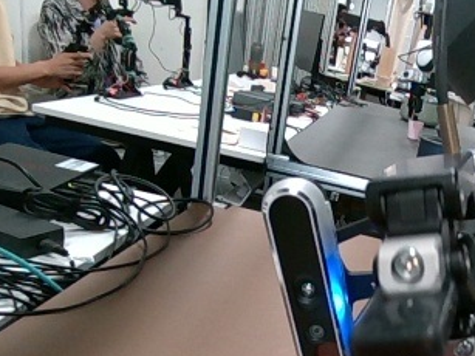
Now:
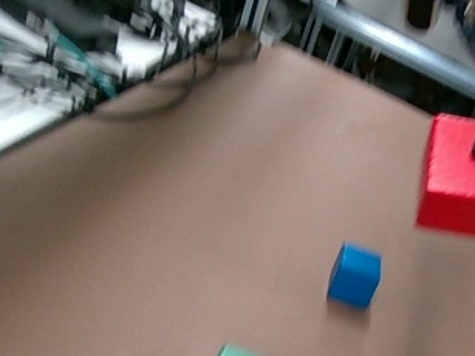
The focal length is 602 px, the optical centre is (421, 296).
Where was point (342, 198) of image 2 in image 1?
hidden
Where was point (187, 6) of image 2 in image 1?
[136, 194]
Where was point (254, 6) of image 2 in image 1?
[201, 181]
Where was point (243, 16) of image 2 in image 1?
[193, 190]
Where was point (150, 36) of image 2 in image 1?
[99, 227]
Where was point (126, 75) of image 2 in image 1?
[74, 267]
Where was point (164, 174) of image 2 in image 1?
out of view
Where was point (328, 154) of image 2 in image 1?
hidden
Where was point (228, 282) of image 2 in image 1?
out of view
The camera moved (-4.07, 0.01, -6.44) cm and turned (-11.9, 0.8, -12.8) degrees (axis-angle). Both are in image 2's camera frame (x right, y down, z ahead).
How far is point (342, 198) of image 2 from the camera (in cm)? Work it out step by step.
Same point in image 1: hidden, so can't triangulate
Depth ~ 90.8 cm
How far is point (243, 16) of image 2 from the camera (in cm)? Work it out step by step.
Same point in image 1: (193, 190)
Lens distortion: small
With the camera's turn undone = (193, 190) rotated by (11.9, -0.8, 12.8) degrees = (213, 0)
Shift in x = 213 - 243 = -30 px
Pixels from centre = 213 - 421 = -208 px
Depth = (focal length * move right - pixels from centre * move ahead) / shift = (602 * (-4.07) - (-208) * (-6.44)) / (-30) = (-2450.14 - 1339.52) / (-30) = -3789.66 / (-30) = 126.3 cm
